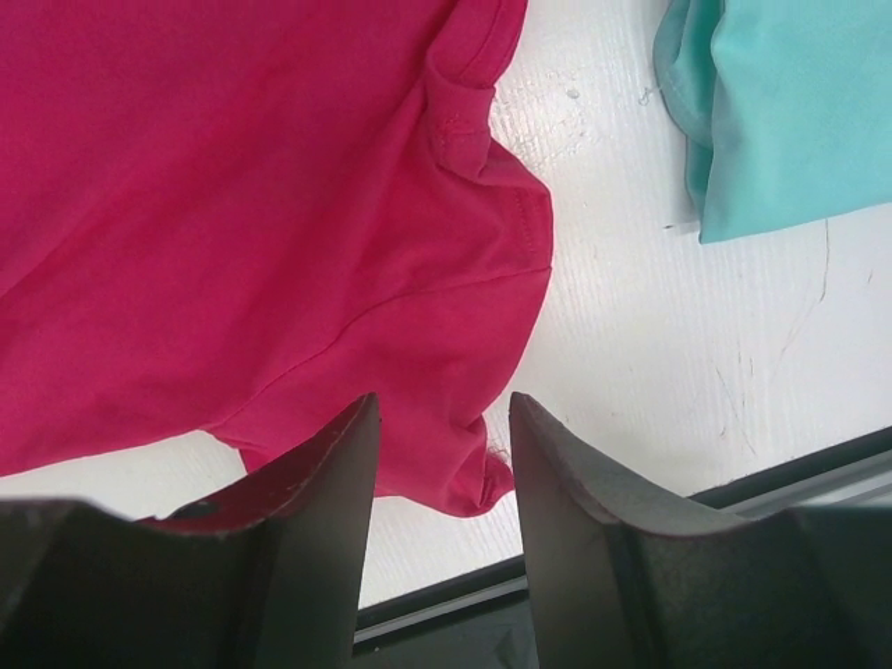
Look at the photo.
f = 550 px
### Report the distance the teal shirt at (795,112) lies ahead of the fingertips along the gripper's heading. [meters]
~0.139m.

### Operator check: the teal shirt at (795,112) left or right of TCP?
Right.

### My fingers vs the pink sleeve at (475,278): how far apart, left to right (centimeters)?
1.5cm to the right.

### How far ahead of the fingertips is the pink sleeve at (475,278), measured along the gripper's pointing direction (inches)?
~4.4in.

